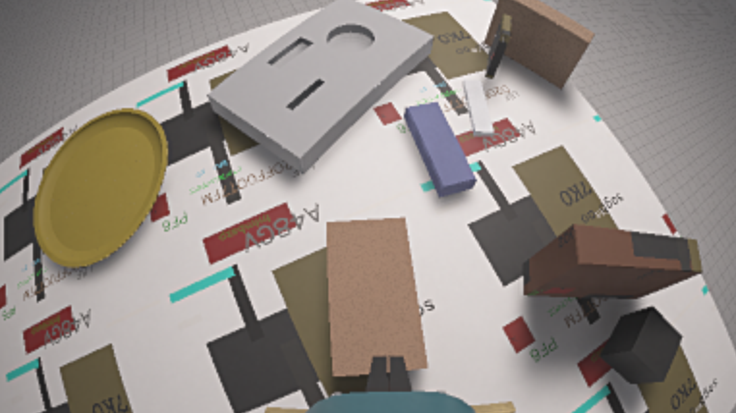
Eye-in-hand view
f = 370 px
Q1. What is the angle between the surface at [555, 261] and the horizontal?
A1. ~90 deg

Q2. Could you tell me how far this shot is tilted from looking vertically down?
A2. ~26 deg

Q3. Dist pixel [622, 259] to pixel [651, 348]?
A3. ~3 inches

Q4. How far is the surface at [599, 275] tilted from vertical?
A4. ~1 deg

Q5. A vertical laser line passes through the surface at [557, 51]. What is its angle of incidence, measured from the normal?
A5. ~90 deg

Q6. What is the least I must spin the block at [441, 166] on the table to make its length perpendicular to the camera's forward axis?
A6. ~73 deg

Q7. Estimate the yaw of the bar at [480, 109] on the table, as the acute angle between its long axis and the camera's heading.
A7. ~4 deg

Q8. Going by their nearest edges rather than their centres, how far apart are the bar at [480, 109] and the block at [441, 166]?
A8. ~1 inch

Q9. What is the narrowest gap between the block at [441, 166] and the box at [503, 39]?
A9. ~3 inches

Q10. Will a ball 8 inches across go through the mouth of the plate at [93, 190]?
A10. no

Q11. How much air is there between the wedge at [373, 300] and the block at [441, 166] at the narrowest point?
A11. ~1 inch

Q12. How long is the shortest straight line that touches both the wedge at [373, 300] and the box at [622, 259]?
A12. ~3 inches

